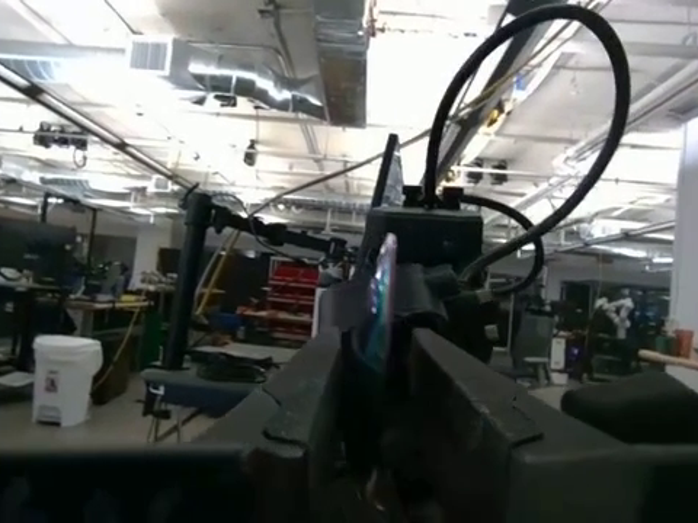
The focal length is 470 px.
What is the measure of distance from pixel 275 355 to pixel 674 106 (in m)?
3.902

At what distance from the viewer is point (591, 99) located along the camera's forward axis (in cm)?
391.6

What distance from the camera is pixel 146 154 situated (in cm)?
513.5

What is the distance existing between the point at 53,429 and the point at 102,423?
0.334 metres

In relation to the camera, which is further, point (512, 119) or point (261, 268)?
point (261, 268)

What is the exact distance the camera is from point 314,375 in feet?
0.261

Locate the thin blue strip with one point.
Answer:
(380,276)

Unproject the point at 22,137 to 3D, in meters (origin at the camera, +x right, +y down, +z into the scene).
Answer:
(-3.475, -1.323, 4.875)

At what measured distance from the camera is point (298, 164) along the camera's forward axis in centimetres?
551.1

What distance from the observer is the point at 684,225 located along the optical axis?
3746 millimetres

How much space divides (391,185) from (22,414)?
147.97 inches

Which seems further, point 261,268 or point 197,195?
point 261,268

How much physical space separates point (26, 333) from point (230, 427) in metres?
4.986

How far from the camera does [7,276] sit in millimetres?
3903

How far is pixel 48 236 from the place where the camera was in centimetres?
411.2

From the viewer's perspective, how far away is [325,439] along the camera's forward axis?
0.077m

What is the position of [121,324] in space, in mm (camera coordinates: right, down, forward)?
(-2376, 661, 4820)

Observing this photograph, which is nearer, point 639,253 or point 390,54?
point 390,54
